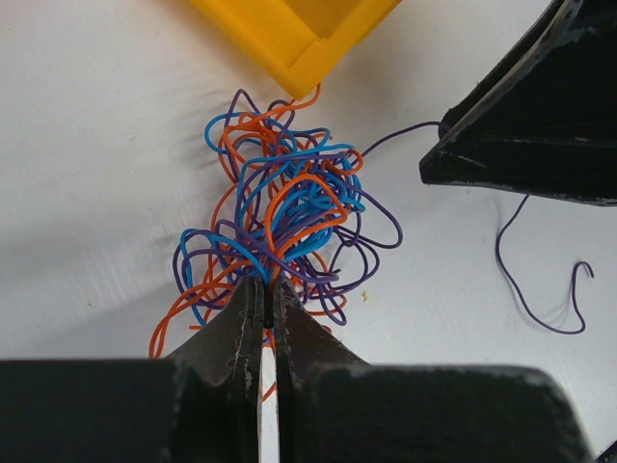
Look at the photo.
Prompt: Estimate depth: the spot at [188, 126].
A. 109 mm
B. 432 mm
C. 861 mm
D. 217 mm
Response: D.

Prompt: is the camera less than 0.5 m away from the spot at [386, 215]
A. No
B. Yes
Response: B.

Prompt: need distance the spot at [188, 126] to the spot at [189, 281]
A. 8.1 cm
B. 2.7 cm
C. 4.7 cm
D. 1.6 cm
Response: A.

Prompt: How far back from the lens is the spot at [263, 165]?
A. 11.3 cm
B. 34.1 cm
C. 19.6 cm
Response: C.

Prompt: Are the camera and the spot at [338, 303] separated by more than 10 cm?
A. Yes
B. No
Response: A.

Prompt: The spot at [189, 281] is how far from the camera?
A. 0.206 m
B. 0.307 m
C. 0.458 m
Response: A.

